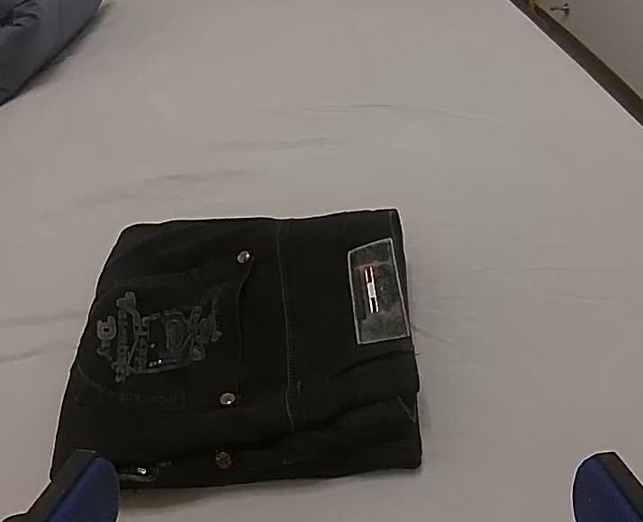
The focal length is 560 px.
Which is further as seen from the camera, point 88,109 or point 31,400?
point 88,109

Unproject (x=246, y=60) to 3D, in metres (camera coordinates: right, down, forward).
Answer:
(-0.138, -0.364, 0.976)

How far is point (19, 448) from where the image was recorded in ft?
1.396

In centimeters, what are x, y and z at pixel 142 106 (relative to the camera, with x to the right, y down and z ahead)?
(-29.9, -26.1, 89.2)

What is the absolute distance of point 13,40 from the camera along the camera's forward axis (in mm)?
977

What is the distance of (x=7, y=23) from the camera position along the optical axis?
0.980 m

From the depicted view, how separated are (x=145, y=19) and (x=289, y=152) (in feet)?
2.957

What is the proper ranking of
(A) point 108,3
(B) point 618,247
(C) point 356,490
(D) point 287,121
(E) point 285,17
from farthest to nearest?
1. (A) point 108,3
2. (E) point 285,17
3. (D) point 287,121
4. (B) point 618,247
5. (C) point 356,490

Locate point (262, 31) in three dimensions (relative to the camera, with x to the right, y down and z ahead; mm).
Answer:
(-123, -469, 1087)

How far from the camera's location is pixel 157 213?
2.122ft

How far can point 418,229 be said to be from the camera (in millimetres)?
563

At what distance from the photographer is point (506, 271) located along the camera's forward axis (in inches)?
19.92

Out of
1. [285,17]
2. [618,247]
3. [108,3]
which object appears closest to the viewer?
[618,247]

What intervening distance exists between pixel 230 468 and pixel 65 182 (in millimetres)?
544

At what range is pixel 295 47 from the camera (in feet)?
3.269

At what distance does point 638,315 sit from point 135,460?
43.6cm

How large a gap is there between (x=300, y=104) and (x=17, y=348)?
510mm

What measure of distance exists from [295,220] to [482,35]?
25.91 inches

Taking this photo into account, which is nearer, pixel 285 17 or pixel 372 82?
pixel 372 82

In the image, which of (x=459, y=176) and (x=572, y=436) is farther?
(x=459, y=176)

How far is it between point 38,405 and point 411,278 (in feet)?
1.193

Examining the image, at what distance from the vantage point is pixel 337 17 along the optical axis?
1.104 meters

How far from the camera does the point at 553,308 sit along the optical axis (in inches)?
18.35
